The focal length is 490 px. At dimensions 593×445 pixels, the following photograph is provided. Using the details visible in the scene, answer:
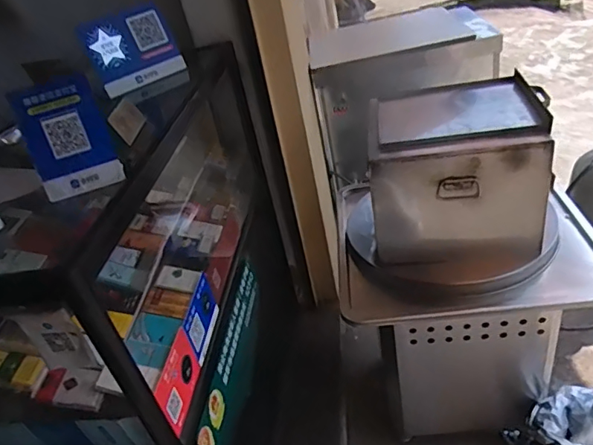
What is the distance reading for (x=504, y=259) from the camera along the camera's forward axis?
1111 mm

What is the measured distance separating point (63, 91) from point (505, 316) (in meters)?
1.050

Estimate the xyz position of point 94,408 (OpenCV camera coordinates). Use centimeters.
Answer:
(-32.5, 29.8, 76.8)

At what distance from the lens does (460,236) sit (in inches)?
43.71

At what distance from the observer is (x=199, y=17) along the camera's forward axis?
1397mm

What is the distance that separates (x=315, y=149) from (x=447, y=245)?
103.3 centimetres

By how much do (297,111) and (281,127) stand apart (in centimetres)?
6.9

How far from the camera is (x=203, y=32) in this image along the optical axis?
4.650ft

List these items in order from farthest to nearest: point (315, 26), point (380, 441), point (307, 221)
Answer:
point (315, 26) → point (307, 221) → point (380, 441)

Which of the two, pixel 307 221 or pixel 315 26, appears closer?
pixel 307 221

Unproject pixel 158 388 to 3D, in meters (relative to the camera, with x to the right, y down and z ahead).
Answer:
(-0.224, 0.268, 0.778)

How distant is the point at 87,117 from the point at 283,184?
3.283 feet

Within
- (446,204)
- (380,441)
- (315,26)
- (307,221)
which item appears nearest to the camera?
(446,204)

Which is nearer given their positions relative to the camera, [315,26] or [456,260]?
[456,260]

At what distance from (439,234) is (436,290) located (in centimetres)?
14.3

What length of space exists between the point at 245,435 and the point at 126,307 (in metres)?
0.760

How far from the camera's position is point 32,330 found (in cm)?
64.8

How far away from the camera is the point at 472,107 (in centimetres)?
121.9

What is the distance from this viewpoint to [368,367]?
1.835 m

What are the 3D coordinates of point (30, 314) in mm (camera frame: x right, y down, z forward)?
(-349, 121, 631)

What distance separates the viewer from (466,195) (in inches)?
41.81

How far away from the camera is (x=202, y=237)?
111.5 cm

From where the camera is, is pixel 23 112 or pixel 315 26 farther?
pixel 315 26
